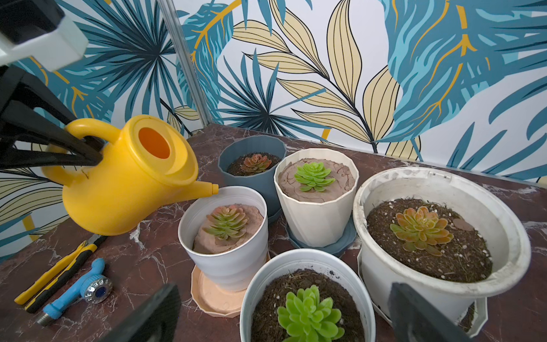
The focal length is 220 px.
From this vantage point, how far off is the spot at pixel column 317, row 137, in centimeters? Round it. 69 centimeters.
Is the spot at pixel column 533, row 337 out past 60 centimeters from the camera? Yes or no? No.
Does the camera see the spot at pixel column 332, row 341 at a greater distance than the spot at pixel column 238, row 86? Yes or no? No.
how far away is the spot at pixel column 320, row 63 from the camera in this shot
Answer in centimeters. Round it. 57 centimeters.
